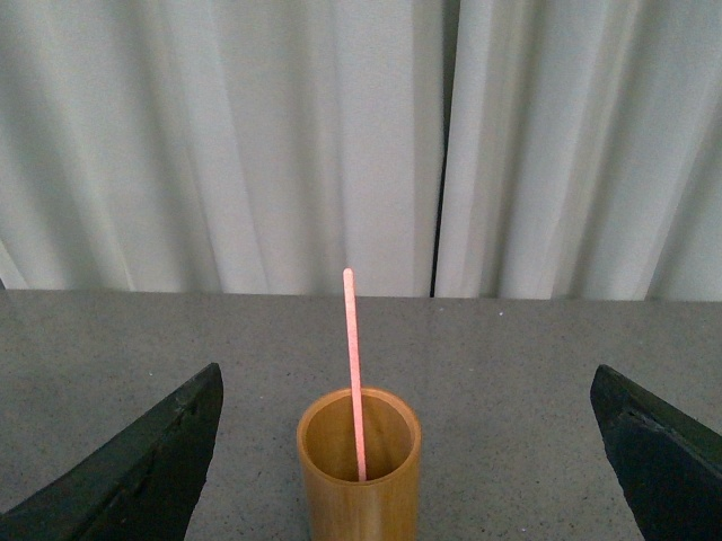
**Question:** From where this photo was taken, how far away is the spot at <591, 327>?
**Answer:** 59.2cm

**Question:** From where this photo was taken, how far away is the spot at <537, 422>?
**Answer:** 45.4cm

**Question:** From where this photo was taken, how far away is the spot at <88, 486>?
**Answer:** 6.4cm

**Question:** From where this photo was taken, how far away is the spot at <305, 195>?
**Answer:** 61.5cm

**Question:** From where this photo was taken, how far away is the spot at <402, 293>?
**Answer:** 66.4cm

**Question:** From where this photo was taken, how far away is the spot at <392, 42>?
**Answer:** 48.0cm

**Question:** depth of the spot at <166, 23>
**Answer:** 51.8cm

